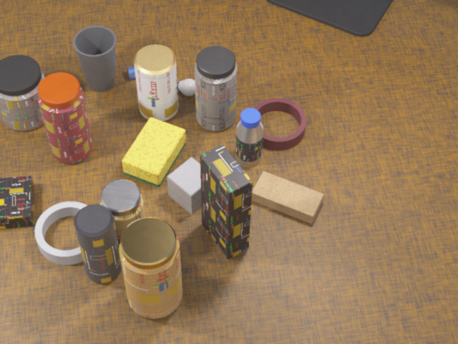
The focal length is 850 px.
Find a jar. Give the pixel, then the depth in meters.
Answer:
(151, 267), 1.096 meters

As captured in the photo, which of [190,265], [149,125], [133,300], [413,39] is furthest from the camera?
[413,39]

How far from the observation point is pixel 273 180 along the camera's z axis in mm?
1328

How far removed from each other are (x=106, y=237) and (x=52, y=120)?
0.231m

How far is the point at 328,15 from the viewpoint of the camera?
1563 millimetres

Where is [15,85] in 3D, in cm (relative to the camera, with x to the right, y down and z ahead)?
(-33.3, -13.5, 133.2)

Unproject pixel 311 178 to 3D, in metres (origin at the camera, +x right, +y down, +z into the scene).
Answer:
(0.132, 0.010, 1.359)

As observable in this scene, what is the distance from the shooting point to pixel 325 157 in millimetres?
1383

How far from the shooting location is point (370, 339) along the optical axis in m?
1.195

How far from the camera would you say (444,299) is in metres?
1.233

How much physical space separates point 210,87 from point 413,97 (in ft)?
1.224

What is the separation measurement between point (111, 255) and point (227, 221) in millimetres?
168

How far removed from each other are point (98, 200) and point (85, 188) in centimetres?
3.1

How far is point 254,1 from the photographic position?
159.7 cm

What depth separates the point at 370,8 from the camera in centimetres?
157.6

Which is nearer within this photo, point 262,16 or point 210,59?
point 210,59

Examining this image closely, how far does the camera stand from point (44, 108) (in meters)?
1.266

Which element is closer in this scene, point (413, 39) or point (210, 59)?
point (210, 59)
